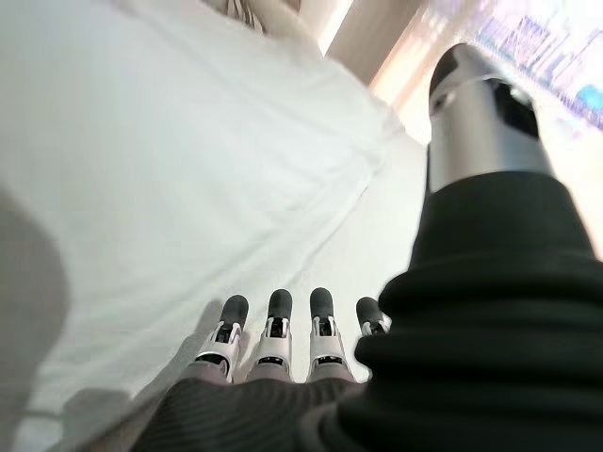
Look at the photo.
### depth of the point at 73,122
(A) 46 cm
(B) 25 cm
B

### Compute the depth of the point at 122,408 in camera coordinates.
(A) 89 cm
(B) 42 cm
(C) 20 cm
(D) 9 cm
C

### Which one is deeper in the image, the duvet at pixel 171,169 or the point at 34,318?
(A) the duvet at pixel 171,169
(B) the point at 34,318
A

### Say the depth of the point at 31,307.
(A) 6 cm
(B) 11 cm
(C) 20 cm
C

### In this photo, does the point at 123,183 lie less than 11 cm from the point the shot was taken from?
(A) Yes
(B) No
B

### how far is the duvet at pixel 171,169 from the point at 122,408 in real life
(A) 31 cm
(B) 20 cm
B

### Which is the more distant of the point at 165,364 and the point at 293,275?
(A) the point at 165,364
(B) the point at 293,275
B

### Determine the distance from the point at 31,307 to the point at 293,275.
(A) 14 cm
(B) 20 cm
B

